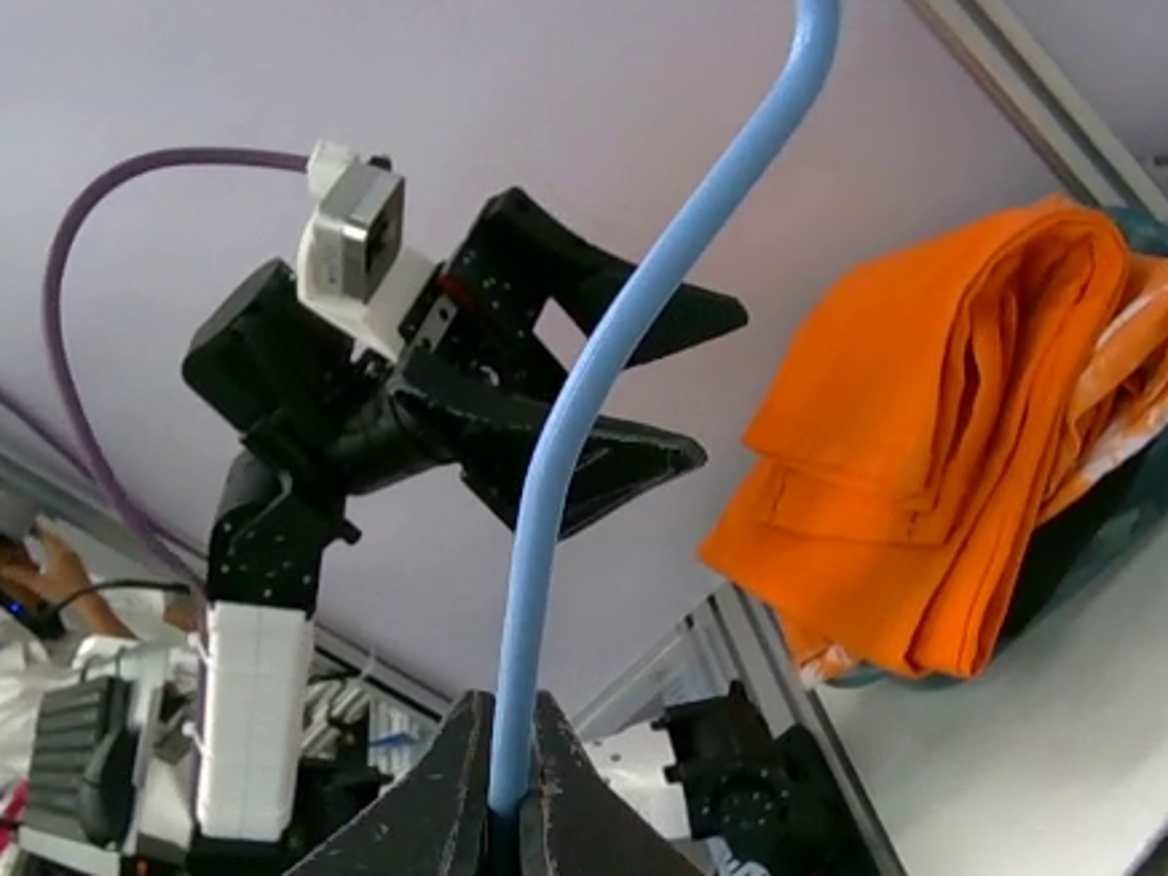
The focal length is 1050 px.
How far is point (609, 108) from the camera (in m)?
0.733
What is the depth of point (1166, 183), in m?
0.770
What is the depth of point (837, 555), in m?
0.706
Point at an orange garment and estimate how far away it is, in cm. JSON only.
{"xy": [928, 424], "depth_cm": 60.4}
